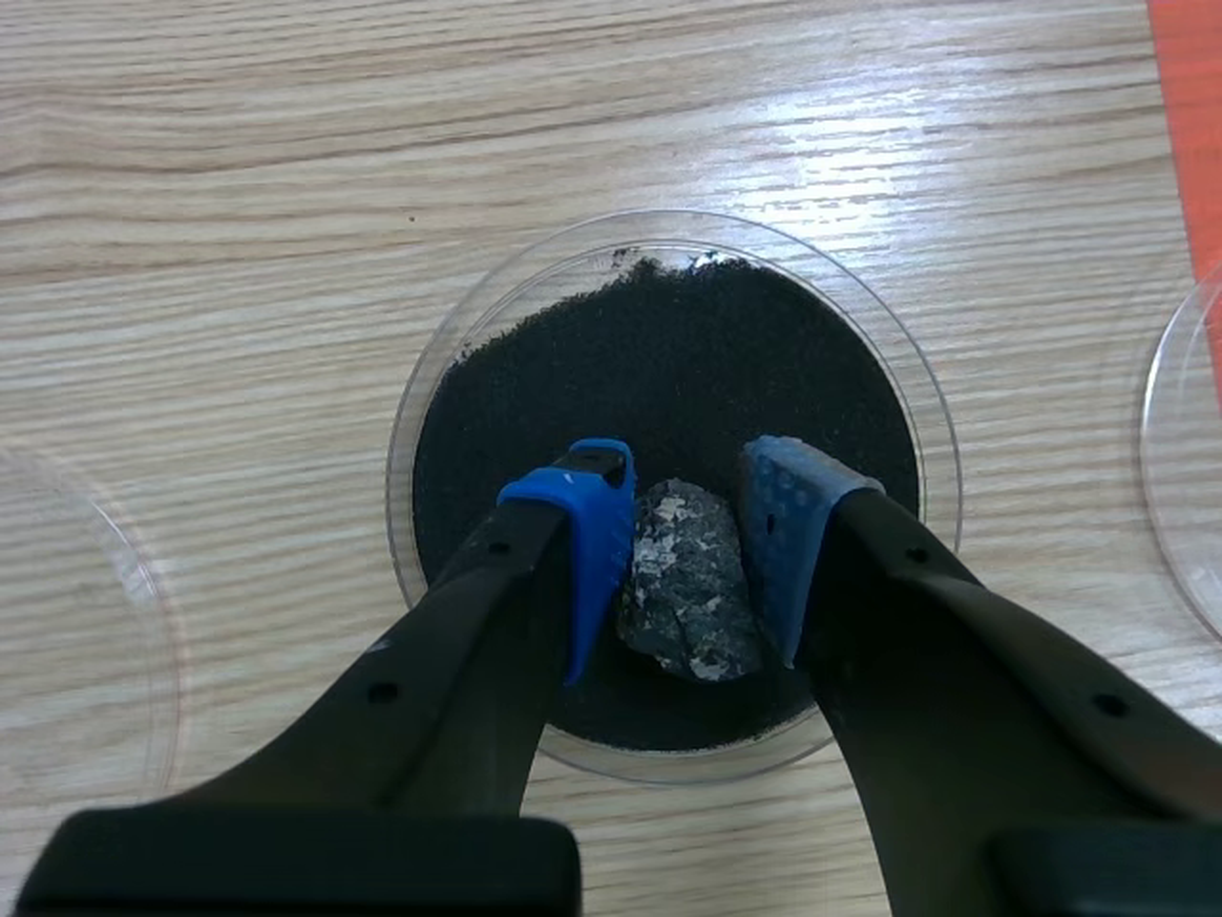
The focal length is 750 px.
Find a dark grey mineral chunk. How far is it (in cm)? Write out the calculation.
Pixel: (684, 612)
Endpoints: (628, 595), (742, 571)
Apparent size = sqrt((742 - 628)^2 + (595 - 571)^2) = 116 px
Physical size ≈ 2.2 cm
Depth = focal length * physical size / apparent size = 750 * 2.2 / 116 = 14.2 cm
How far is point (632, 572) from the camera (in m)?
0.147
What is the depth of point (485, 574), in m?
0.102
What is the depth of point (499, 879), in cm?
5.0
